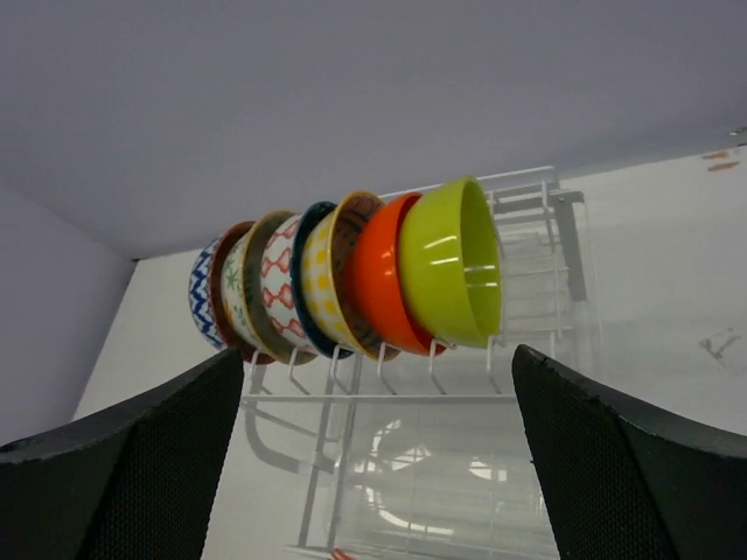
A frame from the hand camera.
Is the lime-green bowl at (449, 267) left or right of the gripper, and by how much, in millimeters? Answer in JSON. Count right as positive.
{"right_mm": 38}
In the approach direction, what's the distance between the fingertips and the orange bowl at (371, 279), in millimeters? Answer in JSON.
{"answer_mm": 102}
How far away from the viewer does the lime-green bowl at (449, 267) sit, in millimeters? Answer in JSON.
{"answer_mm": 253}
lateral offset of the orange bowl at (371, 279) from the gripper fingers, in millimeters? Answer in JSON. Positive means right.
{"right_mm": -6}
